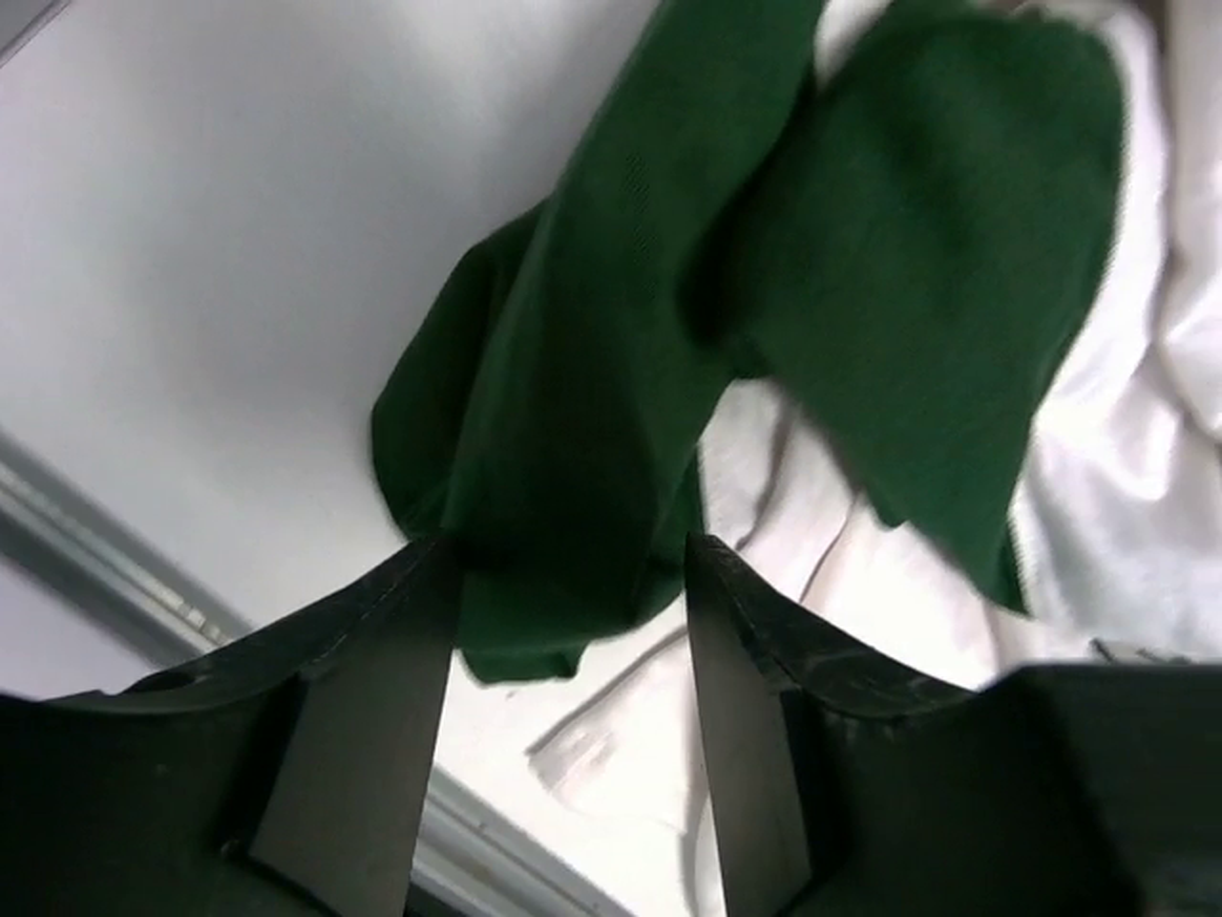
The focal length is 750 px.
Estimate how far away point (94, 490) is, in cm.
20.6
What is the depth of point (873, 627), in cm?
21.3
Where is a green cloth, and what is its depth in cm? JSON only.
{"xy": [884, 239], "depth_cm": 12.4}
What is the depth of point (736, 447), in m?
0.177
